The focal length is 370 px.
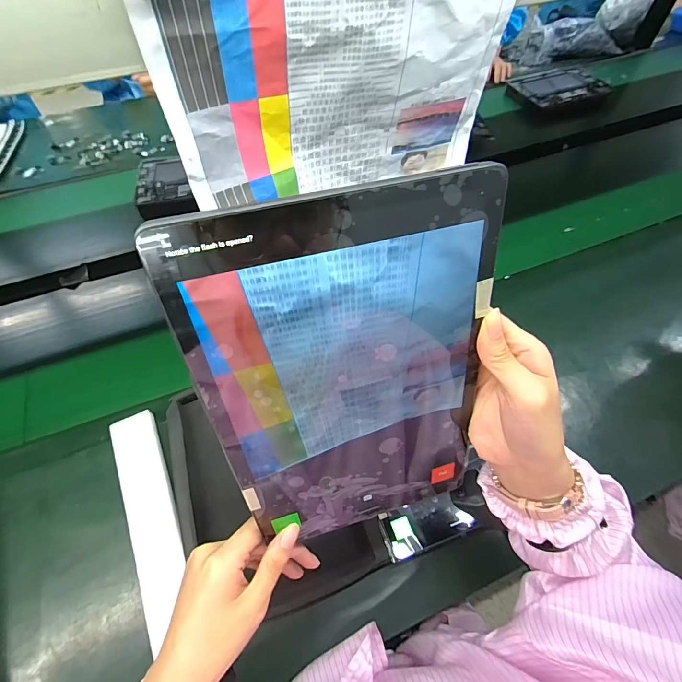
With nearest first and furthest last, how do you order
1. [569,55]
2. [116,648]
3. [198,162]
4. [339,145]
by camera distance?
[198,162] < [339,145] < [116,648] < [569,55]

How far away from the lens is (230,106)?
11.36 inches

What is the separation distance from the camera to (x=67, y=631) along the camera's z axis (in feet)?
1.311

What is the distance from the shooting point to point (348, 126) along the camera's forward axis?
34.1 cm

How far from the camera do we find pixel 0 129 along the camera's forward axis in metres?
0.994

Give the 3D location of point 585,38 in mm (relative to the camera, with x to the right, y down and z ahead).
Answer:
(870, -1076, 1313)

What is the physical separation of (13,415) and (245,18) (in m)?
0.611

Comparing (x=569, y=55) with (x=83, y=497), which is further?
(x=569, y=55)

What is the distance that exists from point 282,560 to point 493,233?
255 mm

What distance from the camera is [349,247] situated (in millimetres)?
172

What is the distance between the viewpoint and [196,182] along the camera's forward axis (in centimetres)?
30.8

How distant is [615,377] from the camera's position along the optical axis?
706 mm

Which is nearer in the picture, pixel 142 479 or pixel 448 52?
pixel 448 52

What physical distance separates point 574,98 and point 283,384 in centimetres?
143.7

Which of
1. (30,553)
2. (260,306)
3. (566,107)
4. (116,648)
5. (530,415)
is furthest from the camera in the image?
(566,107)

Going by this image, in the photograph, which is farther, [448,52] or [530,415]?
[448,52]

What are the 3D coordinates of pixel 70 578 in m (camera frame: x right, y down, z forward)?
(-0.314, 0.276, 0.429)

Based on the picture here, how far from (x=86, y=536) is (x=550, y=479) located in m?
0.514

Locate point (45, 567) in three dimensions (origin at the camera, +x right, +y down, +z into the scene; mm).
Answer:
(-350, 268, 437)

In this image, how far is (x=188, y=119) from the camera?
278mm

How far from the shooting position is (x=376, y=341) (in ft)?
0.674

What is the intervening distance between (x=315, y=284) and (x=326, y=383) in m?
0.063

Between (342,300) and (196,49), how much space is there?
213 mm
